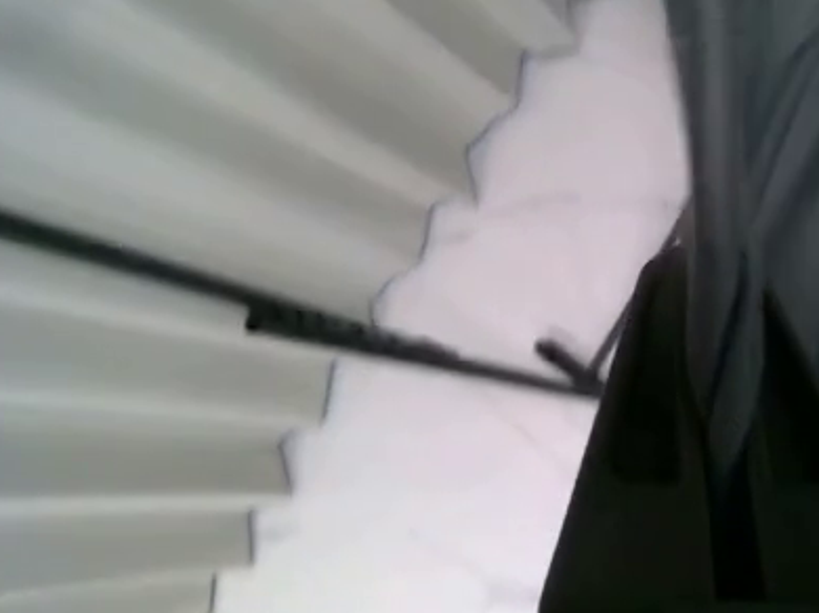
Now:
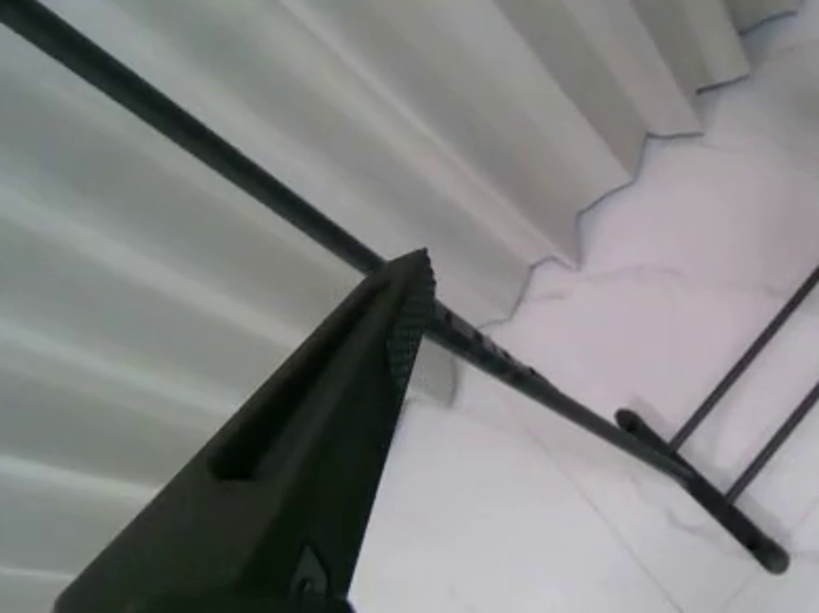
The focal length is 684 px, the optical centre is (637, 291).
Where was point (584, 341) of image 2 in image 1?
[494, 278]
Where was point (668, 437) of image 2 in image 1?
[588, 360]
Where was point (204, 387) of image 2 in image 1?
[115, 396]
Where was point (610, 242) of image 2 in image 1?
[503, 174]
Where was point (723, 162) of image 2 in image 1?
[602, 76]
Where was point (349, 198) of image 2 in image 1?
[216, 183]
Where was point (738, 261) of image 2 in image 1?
[629, 177]
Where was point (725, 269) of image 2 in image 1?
[618, 188]
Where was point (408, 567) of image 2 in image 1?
[366, 518]
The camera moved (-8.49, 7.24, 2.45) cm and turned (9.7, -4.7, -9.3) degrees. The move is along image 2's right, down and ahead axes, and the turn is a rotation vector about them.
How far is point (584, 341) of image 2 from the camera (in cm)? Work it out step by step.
Match in image 1: (494, 278)
Lens distortion: small
With the camera's turn undone = (494, 278) rotated by (-9.7, 4.7, 9.3) degrees = (545, 375)
Parallax in x = 545 - 584 = -39 px
Pixels from centre = 545 - 637 = -92 px
Depth = (focal length × move right - pixels from centre × move ahead) / parallax = (684 × (-8.49) - (-92) × 2.45) / (-39) = (-5807.16 - (-225.4)) / (-39) = -5581.76 / (-39) = 143.1 cm
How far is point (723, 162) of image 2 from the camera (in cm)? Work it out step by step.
Match in image 1: (602, 76)
Lens distortion: small
With the camera's turn undone = (602, 76) rotated by (-9.7, 4.7, 9.3) degrees = (683, 199)
Parallax in x = 683 - 723 = -40 px
Pixels from centre = 683 - 637 = 46 px
Depth = (focal length × move right - pixels from centre × move ahead) / parallax = (684 × (-8.49) - 46 × 2.45) / (-40) = (-5807.16 - 112.7) / (-40) = -5919.86 / (-40) = 148.0 cm
